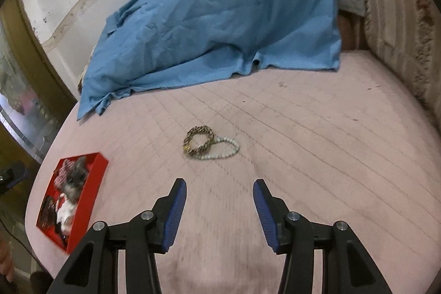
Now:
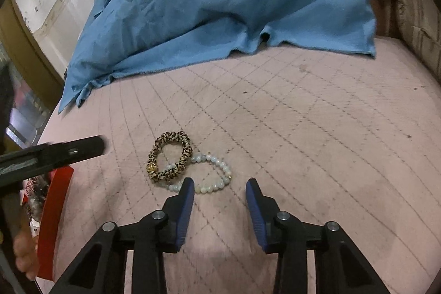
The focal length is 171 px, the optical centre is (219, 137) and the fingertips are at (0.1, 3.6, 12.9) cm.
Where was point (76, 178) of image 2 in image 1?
[112, 166]
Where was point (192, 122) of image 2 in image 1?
[211, 120]
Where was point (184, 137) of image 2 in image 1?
[208, 128]
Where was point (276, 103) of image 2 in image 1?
[263, 107]
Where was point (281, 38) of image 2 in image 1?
[267, 62]
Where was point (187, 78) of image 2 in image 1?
[202, 92]
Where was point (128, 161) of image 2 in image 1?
[166, 147]
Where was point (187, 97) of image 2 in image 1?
[205, 105]
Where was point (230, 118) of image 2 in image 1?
[235, 117]
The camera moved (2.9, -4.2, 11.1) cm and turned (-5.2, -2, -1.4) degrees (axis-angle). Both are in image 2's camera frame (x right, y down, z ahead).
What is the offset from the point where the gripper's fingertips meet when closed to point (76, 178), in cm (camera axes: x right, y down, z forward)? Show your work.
Same point in image 1: (112, 166)
Lens distortion: too large to triangulate
Depth by eye ≈ 21.1 cm
Right of the camera ≈ -24.8 cm
Down from the camera ≈ 7.1 cm
Offset = (right, down, depth) - fingertips = (-24.8, 7.1, 21.1) - (0.1, 3.6, 12.9) = (-24.9, 3.5, 8.2) cm
If I closed now, would that point be between the fingertips? no
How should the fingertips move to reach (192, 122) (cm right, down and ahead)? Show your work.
Same point in image 1: (211, 120)
Lens distortion: small
With the camera's turn undone = (211, 120) rotated by (5.2, 2, 1.4) degrees = (218, 104)
Shift in x = 218 - 192 = 26 px
Pixels from centre = 218 - 219 = -1 px
Depth = (focal length × move right - pixels from centre × move ahead) / shift = (171 × 2.9 - (-1) × 11.1) / 26 = (495.9 - (-11.1)) / 26 = 507 / 26 = 19.5 cm
Right of the camera = (x - centre x) × depth / focal length = (192 - 219) × 19.5 / 171 = -3.1 cm
Down from the camera = (y - centre y) × depth / focal length = (122 - 137) × 19.5 / 171 = -1.7 cm
Offset = (right, down, depth) - fingertips = (-3.1, -1.7, 19.5) - (0.1, 3.6, 12.9) = (-3.2, -5.3, 6.6) cm
If I closed now, would that point be between the fingertips? no
